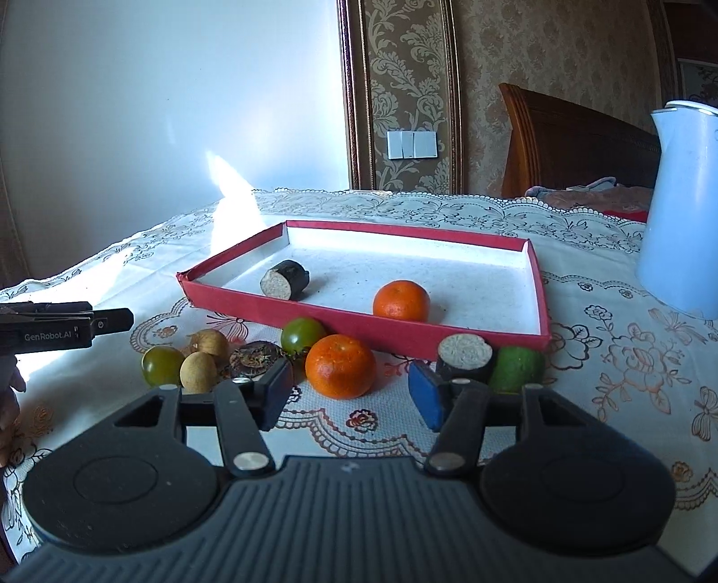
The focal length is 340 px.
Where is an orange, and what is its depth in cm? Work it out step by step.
Position in the image: (401, 300)
Opposite edges: (374, 297), (429, 303)
Apparent size = √((429 - 374)² + (303 - 297)²) = 55 px
Physical size ≈ 4.1 cm
Distance = focal length × physical size / apparent size = 340 × 4.1 / 55 = 25.3 cm
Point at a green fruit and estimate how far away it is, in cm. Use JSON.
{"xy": [516, 367], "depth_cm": 16.6}
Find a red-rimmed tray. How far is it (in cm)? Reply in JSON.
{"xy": [314, 315], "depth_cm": 24.2}
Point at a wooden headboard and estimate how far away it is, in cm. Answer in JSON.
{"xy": [578, 148], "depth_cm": 112.9}
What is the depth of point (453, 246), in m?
0.365
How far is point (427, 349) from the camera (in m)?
0.219
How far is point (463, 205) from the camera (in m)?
0.591
